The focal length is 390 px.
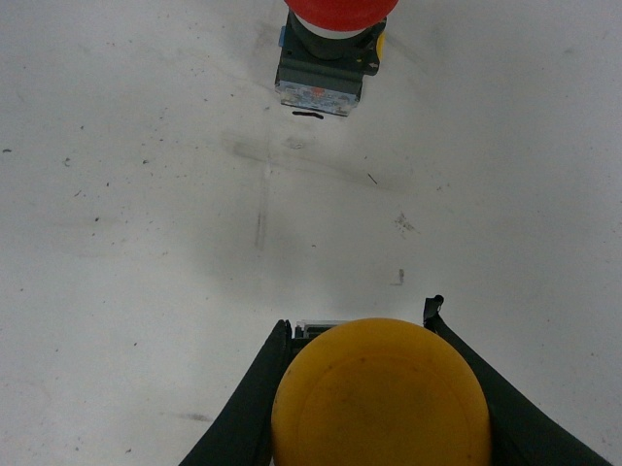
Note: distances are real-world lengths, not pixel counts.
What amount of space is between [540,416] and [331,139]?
143 mm

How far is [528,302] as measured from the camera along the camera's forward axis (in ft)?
0.603

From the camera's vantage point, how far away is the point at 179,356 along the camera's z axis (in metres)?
0.171

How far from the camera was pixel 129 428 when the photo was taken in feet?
0.553

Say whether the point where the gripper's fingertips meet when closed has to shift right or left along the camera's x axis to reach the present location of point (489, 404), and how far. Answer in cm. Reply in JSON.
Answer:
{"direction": "right", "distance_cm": 2.4}

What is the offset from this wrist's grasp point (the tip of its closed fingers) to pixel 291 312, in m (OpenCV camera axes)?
(-0.017, 0.011, 0.075)

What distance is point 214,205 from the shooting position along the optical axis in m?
0.177

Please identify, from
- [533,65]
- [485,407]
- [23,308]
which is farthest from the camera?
[533,65]

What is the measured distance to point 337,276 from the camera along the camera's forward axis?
17.8cm

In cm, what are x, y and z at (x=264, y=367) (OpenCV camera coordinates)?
(-1.0, 2.7, 7.9)

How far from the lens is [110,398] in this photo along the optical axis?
16.9 centimetres

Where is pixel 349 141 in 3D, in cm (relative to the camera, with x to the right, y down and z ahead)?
(1.8, -4.6, 18.3)

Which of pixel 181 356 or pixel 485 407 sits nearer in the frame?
pixel 485 407

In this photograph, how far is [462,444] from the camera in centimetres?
6.3

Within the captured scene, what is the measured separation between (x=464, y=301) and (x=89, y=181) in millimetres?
181

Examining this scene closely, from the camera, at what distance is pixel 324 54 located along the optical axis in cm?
14.0

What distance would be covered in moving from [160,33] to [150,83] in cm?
2.5

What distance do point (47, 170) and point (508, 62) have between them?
22.4cm

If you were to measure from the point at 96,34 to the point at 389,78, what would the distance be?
13.8 cm

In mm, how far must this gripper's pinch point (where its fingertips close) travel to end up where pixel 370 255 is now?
83

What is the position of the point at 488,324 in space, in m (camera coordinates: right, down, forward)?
(0.083, 0.041, 0.182)

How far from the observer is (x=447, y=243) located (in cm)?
18.2

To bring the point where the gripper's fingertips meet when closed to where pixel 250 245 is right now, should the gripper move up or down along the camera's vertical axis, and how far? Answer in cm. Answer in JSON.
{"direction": "up", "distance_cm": 1.9}

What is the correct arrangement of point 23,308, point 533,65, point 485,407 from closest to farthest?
point 485,407
point 23,308
point 533,65

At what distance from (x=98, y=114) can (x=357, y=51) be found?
12.0cm

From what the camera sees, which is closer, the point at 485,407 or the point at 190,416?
the point at 485,407

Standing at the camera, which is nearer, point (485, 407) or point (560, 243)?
point (485, 407)
